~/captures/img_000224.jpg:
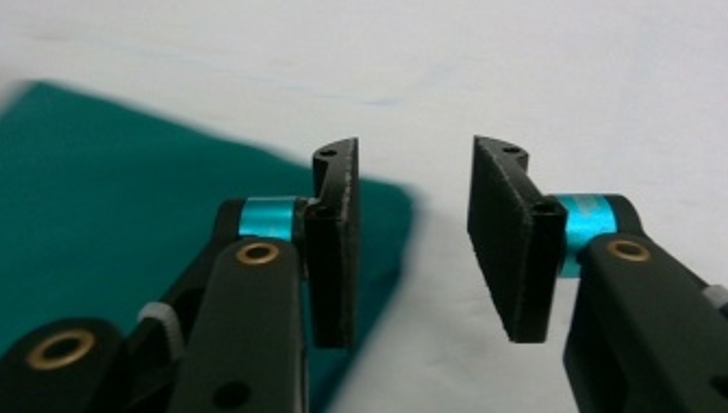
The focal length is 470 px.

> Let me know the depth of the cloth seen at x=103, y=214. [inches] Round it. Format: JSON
{"value_in": 8}
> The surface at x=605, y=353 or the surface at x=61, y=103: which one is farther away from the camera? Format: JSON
{"value": "surface at x=61, y=103"}
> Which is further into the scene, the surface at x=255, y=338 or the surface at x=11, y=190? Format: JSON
{"value": "surface at x=11, y=190"}
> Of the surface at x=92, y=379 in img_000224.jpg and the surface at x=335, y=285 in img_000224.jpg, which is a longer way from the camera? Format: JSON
{"value": "surface at x=335, y=285 in img_000224.jpg"}
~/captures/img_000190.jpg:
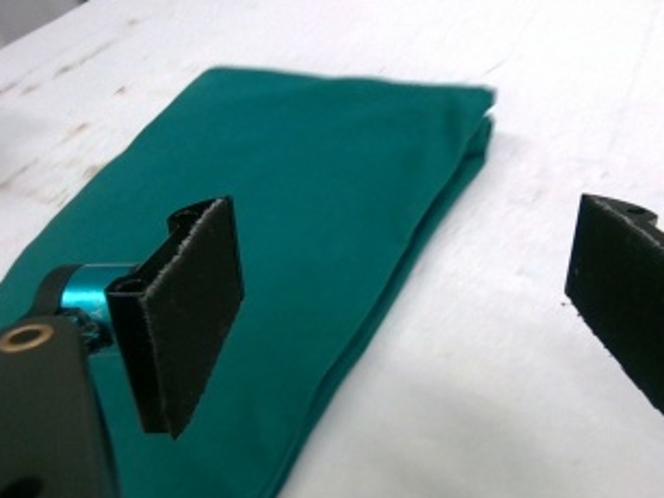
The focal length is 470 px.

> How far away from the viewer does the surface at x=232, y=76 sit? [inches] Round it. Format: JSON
{"value_in": 13}
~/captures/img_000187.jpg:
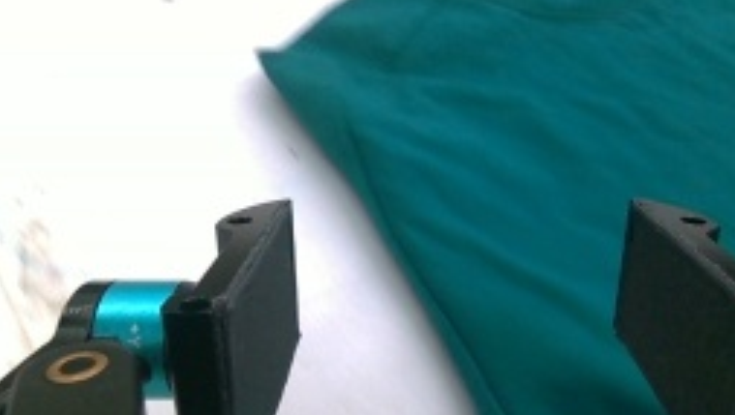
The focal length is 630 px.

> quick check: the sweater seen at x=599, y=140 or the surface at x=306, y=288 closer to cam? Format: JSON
{"value": "surface at x=306, y=288"}
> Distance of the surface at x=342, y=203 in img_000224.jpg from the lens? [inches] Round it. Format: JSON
{"value_in": 3}
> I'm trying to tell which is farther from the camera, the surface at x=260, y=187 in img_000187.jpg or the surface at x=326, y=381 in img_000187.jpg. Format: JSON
{"value": "surface at x=260, y=187 in img_000187.jpg"}
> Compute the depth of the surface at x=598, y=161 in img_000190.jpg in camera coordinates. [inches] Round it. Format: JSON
{"value_in": 8}
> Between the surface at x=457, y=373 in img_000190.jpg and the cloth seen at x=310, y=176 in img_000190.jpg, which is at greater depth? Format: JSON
{"value": "cloth seen at x=310, y=176 in img_000190.jpg"}
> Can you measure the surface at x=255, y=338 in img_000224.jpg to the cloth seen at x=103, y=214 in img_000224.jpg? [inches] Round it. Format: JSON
{"value_in": 6}
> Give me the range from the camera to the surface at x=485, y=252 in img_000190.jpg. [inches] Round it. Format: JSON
{"value_in": 7}
